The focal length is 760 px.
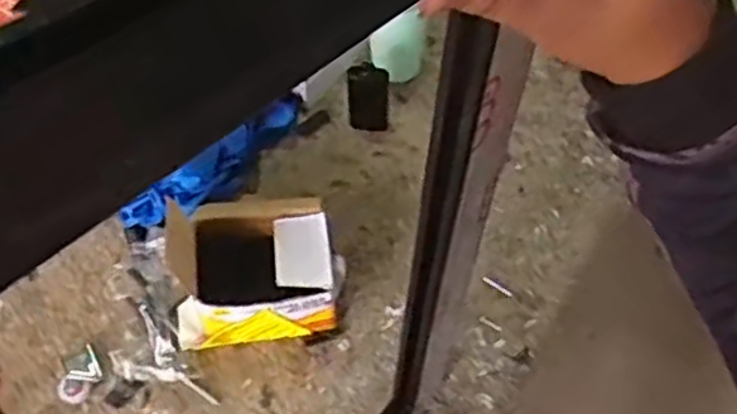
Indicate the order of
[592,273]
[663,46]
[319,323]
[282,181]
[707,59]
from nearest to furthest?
[663,46] → [707,59] → [319,323] → [282,181] → [592,273]

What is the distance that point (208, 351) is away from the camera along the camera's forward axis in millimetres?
725

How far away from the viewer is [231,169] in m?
0.81

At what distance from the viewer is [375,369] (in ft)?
2.37

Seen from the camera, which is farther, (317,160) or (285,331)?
(317,160)

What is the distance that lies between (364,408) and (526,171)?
13.00 inches

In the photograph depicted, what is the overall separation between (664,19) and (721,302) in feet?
0.53

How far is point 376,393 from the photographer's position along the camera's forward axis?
71.2 centimetres

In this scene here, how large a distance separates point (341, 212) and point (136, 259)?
22.1 cm

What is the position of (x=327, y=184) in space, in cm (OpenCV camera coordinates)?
(-4.6, -2.5, 85.1)

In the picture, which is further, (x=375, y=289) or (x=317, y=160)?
(x=317, y=160)

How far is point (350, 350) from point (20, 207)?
1.961ft

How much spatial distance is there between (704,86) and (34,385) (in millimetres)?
631

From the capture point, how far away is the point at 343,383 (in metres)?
0.71

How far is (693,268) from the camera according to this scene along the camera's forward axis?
376 mm

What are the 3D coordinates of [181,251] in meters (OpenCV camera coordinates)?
(-0.168, 0.040, 0.685)

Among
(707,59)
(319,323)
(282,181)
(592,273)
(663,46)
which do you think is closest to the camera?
(663,46)

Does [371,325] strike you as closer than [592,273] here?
Yes

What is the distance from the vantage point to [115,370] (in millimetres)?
703

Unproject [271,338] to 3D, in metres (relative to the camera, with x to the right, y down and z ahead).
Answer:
(-0.092, 0.126, 0.728)

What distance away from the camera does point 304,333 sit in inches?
28.49

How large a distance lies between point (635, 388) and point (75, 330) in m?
1.05

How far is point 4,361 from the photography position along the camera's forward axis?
0.73 m
